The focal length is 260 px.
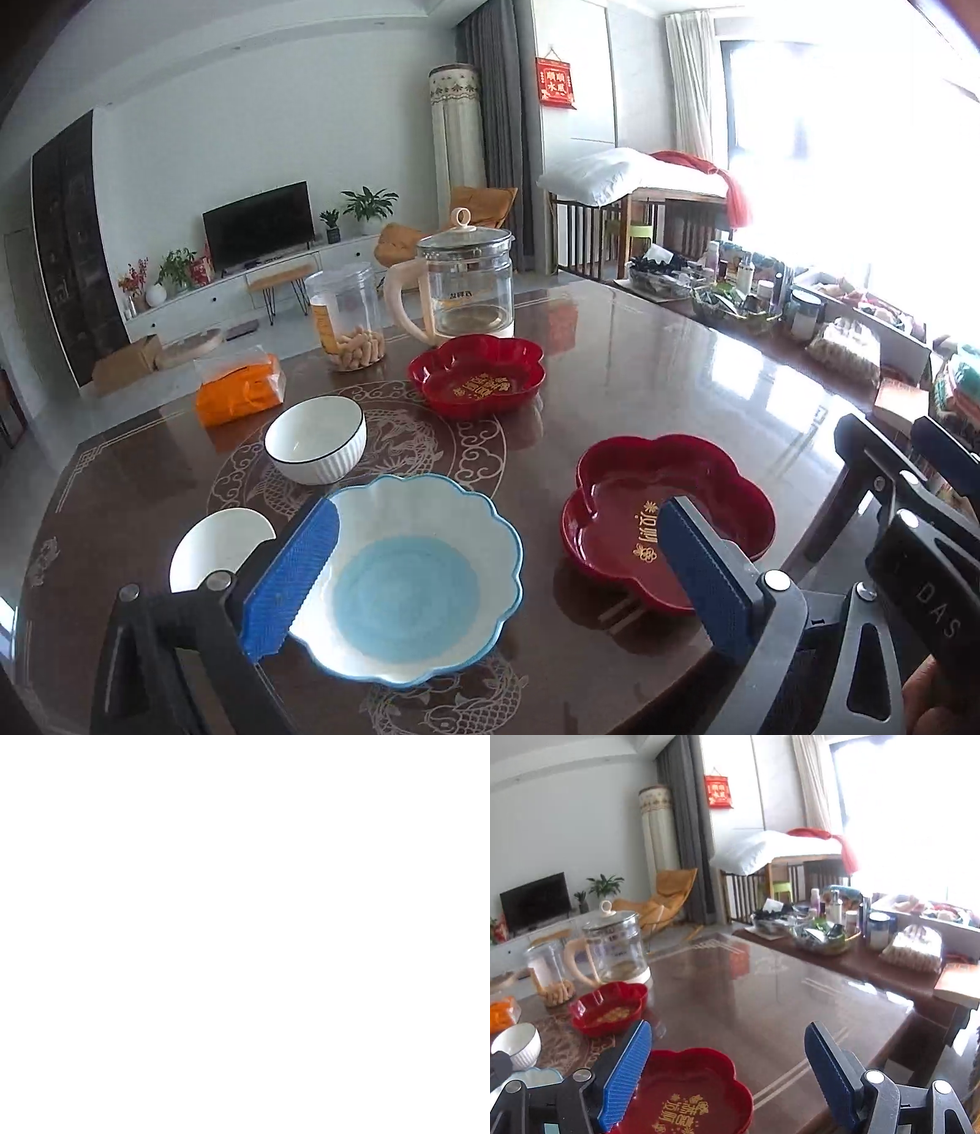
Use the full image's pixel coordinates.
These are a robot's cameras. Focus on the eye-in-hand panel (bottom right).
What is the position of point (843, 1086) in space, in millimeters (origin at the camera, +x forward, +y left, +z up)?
(71, -38, -51)

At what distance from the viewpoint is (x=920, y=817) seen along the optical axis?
211.3 cm

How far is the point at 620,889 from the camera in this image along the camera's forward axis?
2.882 meters

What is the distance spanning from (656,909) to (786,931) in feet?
4.245

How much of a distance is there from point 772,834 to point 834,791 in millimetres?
1473

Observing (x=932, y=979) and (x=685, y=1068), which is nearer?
(x=685, y=1068)

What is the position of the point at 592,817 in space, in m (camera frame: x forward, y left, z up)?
(2.538, 1.689, 1.442)

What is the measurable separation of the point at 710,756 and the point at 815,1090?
9.769 ft

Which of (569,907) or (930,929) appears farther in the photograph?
(569,907)

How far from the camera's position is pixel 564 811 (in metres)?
2.317

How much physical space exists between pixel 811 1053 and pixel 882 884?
3.287m

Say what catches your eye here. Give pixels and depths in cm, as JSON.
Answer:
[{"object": "table", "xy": [770, 996], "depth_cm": 51.3}]

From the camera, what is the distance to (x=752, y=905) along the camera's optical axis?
101.60 inches

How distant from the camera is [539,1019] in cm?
47.5

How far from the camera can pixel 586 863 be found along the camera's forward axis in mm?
2605

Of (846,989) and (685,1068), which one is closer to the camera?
(685,1068)

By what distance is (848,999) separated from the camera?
459mm

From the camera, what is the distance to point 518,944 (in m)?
2.107
